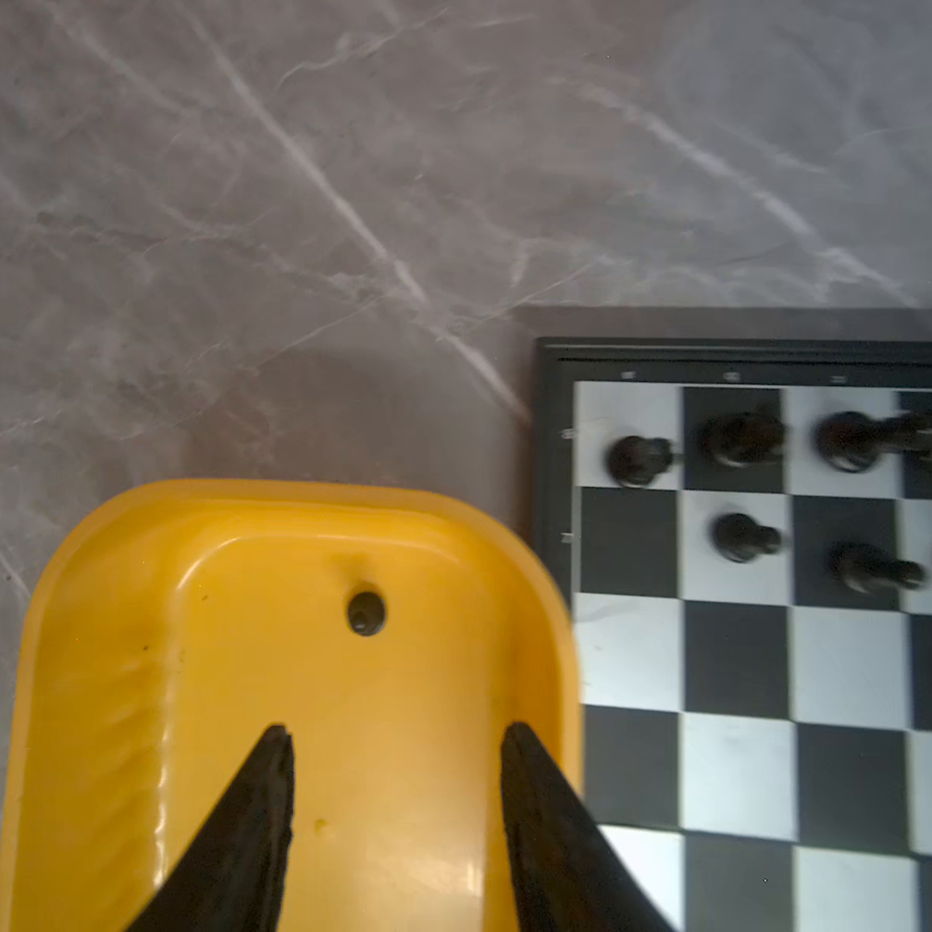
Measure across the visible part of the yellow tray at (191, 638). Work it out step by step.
Actual span ≈ 16.3 cm
Edges: (15, 706), (579, 706)
Span in pixels = 579 - 15 = 564 px
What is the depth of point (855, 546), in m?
0.18
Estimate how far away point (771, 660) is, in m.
0.18
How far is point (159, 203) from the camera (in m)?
0.24
